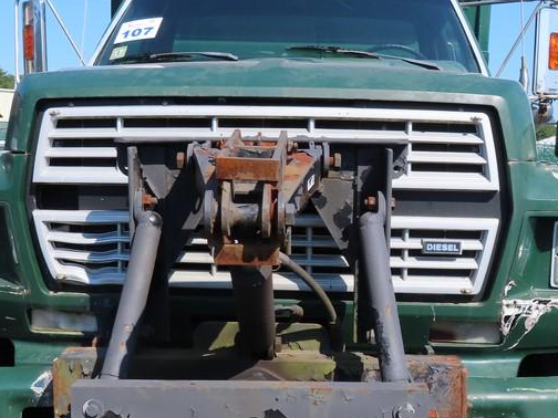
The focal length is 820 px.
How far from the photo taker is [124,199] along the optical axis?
104 inches

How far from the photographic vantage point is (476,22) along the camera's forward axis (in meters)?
6.07

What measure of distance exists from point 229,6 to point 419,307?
2.12 meters

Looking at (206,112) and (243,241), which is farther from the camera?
(206,112)

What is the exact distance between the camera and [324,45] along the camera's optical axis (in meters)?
3.78

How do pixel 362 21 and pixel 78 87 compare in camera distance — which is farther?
pixel 362 21

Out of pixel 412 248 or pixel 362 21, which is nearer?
pixel 412 248

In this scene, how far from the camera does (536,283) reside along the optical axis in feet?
8.66

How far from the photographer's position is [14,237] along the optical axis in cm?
272

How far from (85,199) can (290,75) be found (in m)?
0.77

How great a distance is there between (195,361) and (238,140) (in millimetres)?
718

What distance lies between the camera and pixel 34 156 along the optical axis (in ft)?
8.78

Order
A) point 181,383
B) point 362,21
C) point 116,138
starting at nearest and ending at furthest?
point 181,383 → point 116,138 → point 362,21

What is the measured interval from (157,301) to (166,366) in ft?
0.67

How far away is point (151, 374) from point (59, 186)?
2.24 ft

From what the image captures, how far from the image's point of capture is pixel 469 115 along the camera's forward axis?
8.54 feet

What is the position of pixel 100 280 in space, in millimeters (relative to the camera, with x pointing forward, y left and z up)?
(2640, 574, -229)

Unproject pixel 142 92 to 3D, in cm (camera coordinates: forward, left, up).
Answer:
(260, 43, 37)

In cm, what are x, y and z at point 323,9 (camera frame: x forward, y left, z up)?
(408, -22, 98)

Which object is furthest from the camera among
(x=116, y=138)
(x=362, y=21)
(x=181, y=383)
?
(x=362, y=21)

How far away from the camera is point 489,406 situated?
7.77 ft

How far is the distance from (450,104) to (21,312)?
156 cm

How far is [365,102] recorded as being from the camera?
2.58 metres
